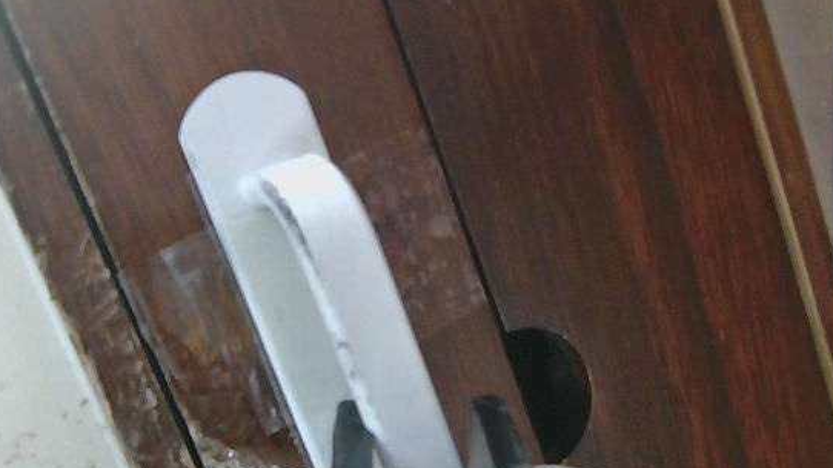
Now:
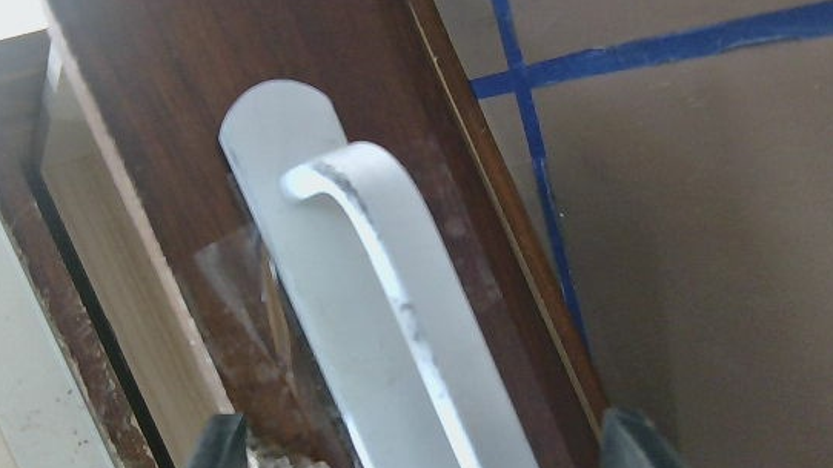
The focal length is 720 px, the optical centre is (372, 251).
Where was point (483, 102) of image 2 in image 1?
out of view
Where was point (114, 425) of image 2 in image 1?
[154, 464]
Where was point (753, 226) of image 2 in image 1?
out of view
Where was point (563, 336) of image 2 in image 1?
[828, 328]
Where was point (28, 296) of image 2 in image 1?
[14, 246]
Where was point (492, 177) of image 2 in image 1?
[757, 74]
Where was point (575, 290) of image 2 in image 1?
out of view
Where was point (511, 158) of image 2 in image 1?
[792, 45]
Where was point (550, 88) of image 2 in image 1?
out of view
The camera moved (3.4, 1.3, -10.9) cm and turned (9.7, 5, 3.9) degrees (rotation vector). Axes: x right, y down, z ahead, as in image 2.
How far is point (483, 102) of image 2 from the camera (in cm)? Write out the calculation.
Same point in image 1: out of view, so can't triangulate
Estimated depth ≈ 32.8 cm
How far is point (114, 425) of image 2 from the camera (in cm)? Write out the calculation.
Same point in image 1: (154, 464)
Lens distortion: small
With the camera's turn undone = (154, 464) rotated by (-9.7, -5, -3.9) degrees = (86, 633)
Shift in y = 633 − 425 = 208 px
Pixels from centre = 633 − 251 = 382 px
Depth = (focal length × move down − pixels from centre × move ahead) ÷ shift = (720 × 1.3 − 382 × (-10.9)) ÷ 208 = (936 − (-4163.8)) ÷ 208 = 5099.8 ÷ 208 = 24.5 cm
